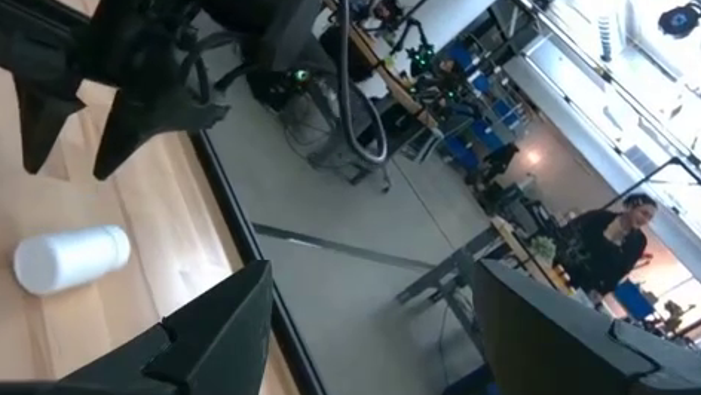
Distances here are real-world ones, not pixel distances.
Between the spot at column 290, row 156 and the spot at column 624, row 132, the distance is 305 centimetres.
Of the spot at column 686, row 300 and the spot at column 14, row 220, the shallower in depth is the spot at column 14, row 220.
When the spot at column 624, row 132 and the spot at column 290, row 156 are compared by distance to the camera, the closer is the spot at column 290, row 156.
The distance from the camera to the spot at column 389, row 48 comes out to 367 centimetres.
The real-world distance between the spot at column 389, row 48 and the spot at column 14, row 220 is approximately 356 centimetres.
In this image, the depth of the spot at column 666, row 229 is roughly 406 centimetres.
